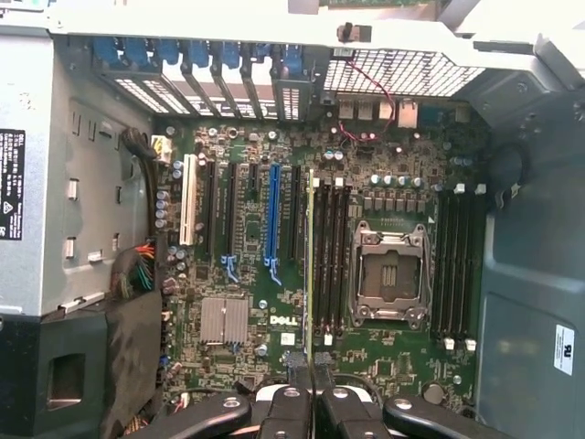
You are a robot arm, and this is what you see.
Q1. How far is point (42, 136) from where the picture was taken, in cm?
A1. 20.8 cm

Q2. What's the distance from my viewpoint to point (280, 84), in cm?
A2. 25.2 cm

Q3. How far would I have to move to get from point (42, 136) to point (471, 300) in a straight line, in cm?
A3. 37.4 cm

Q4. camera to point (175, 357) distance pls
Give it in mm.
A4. 356 mm

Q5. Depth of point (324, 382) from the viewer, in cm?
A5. 11.1 cm

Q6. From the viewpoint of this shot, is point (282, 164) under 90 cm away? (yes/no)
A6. yes

